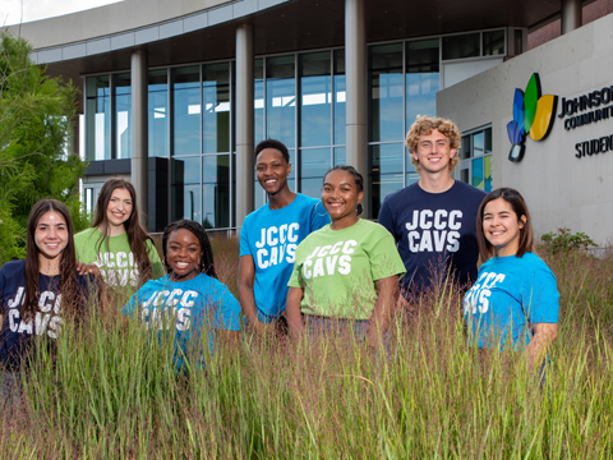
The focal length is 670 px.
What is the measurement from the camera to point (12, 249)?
20.1 feet

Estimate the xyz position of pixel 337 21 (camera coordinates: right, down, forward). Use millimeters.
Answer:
(944, -6308, 20229)

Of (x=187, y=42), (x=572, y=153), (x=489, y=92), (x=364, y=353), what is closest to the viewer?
(x=364, y=353)

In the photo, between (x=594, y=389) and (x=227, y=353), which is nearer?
(x=594, y=389)

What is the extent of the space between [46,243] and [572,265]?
5.09m

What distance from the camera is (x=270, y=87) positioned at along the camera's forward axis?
2430 centimetres

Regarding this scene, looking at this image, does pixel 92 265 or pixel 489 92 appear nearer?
pixel 92 265

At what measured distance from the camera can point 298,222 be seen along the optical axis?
12.7ft

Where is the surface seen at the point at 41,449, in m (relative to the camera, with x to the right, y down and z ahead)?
(-0.92, 0.76, 2.32)

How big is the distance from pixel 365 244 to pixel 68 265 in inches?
61.5

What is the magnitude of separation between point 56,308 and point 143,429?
0.96 meters

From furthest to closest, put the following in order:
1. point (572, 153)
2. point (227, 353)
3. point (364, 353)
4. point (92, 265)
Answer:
point (572, 153), point (92, 265), point (227, 353), point (364, 353)

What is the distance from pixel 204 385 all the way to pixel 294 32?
19.9 meters

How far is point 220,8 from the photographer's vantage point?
19.9 metres

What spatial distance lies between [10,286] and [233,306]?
114 centimetres

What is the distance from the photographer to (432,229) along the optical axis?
11.6 ft

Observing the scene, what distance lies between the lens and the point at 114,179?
449 centimetres

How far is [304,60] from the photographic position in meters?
23.7

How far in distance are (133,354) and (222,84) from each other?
23216 millimetres

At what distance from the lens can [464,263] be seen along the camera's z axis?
3.54 m

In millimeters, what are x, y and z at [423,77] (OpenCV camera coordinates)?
(3876, -5062, 22242)

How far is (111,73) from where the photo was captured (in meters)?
26.6

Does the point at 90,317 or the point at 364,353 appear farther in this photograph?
the point at 90,317
